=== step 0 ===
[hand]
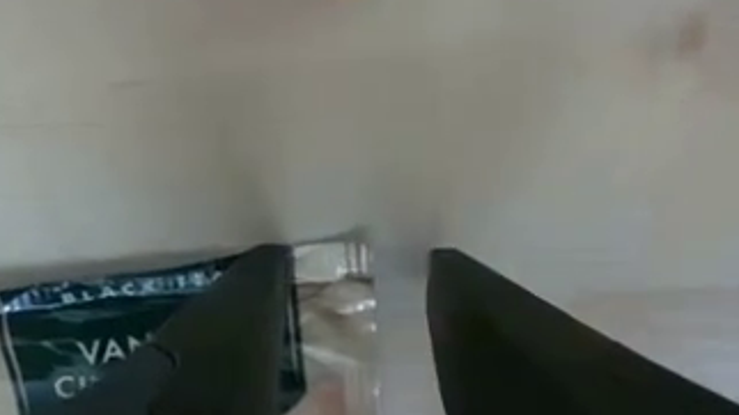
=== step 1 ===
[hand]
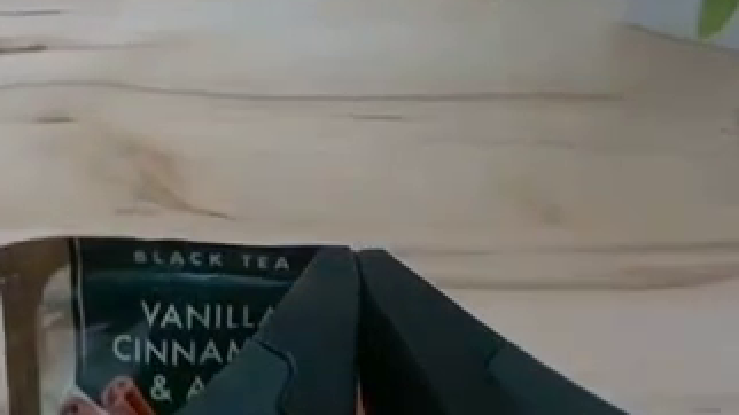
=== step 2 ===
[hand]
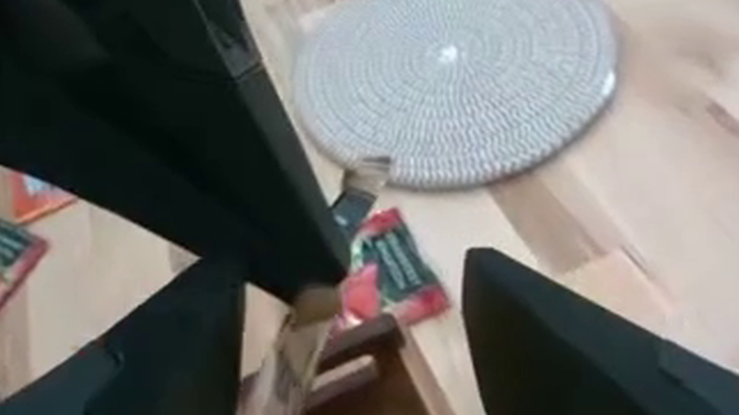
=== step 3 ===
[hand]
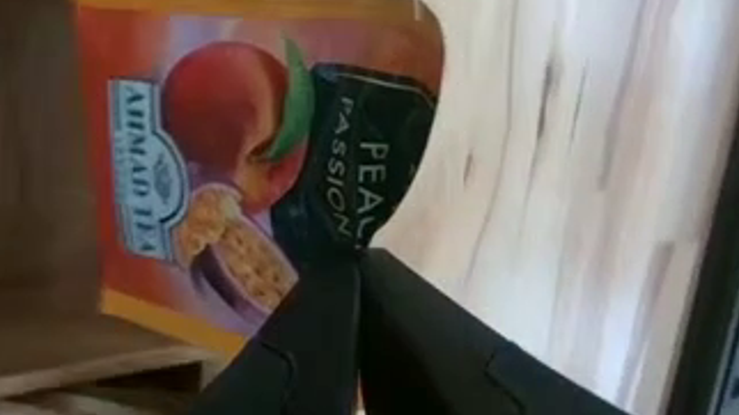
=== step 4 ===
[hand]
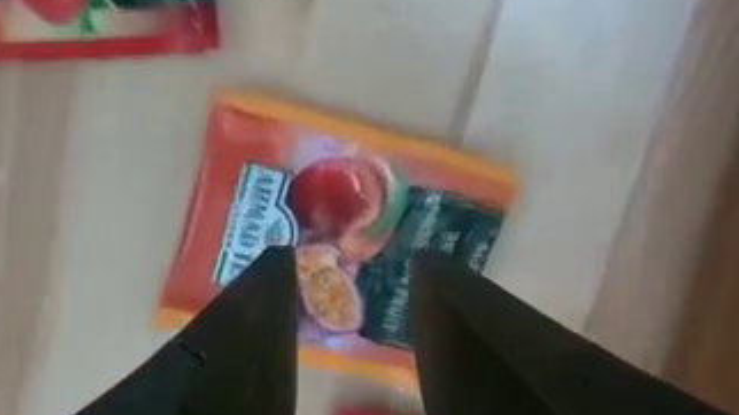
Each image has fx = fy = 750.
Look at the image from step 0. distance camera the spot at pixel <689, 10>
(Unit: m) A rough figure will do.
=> 0.10 m
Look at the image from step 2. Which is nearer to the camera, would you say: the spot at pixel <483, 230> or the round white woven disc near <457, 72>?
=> the spot at pixel <483, 230>
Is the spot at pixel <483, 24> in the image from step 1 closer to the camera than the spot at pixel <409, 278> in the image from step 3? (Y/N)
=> N
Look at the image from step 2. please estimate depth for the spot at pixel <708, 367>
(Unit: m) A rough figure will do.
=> 0.08 m
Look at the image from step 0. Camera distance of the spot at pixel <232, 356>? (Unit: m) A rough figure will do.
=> 0.07 m
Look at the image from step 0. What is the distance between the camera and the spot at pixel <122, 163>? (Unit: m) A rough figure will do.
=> 0.09 m
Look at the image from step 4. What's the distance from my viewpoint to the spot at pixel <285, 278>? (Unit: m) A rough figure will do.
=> 0.09 m
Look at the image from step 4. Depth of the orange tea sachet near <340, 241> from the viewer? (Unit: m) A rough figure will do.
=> 0.19 m
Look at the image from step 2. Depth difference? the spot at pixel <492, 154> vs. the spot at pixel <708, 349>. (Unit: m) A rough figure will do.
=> 0.07 m
